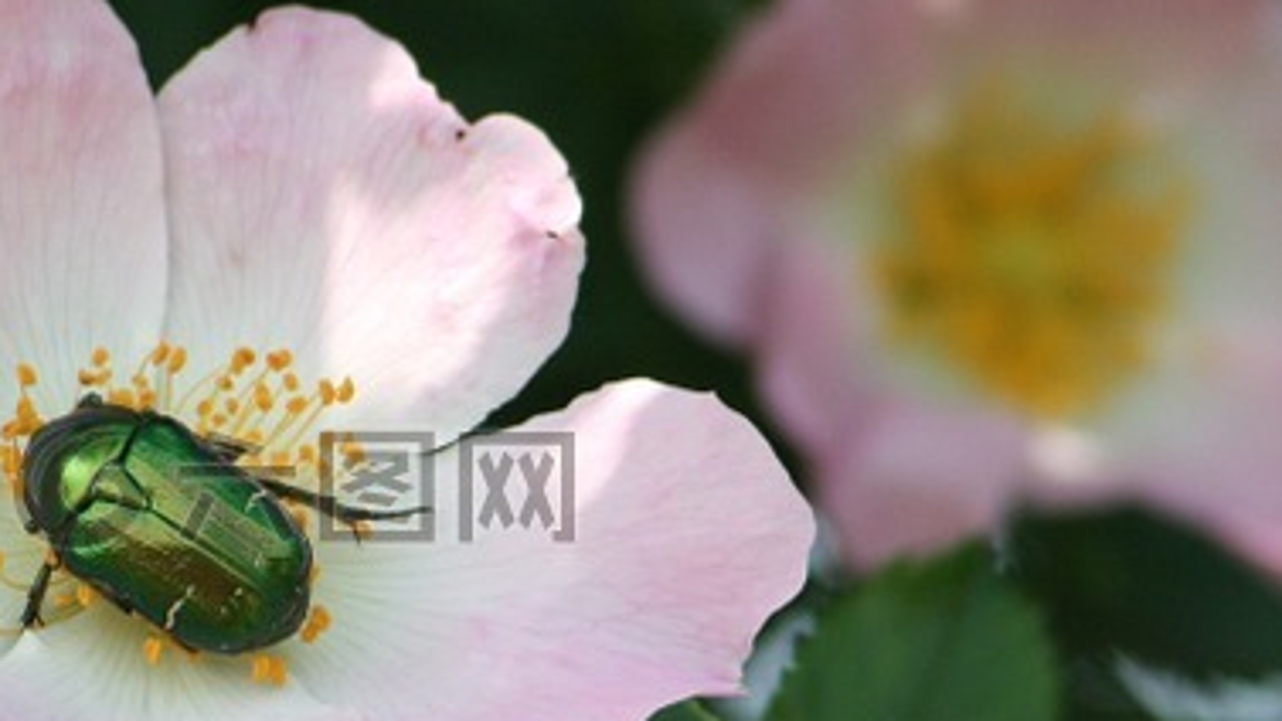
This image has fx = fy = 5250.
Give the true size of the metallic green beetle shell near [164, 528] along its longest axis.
around 1.7 centimetres
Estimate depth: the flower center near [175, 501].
Somewhere near 26.8 centimetres.
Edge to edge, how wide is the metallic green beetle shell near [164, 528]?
That'd be about 1.0 centimetres.
